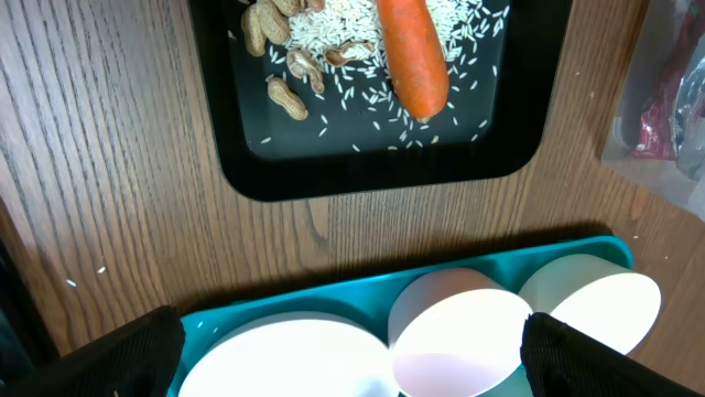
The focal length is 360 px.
- left or right from the gripper to the black tray located at <306, 165>: left
- range to the white bowl located at <603, 298> from gripper tips: 27.8 centimetres
- depth of the big teal serving tray located at <358, 299>: 29.1 centimetres
- Image-frame vertical shift to point the jaws at the carrot located at <414, 53>: up
- lateral correction for the carrot located at <414, 53>: 3.2 centimetres right
- remaining TCP advance to the black tray located at <306, 165>: 14.5 centimetres
- distance from camera to the carrot located at <414, 53>: 18.7 centimetres
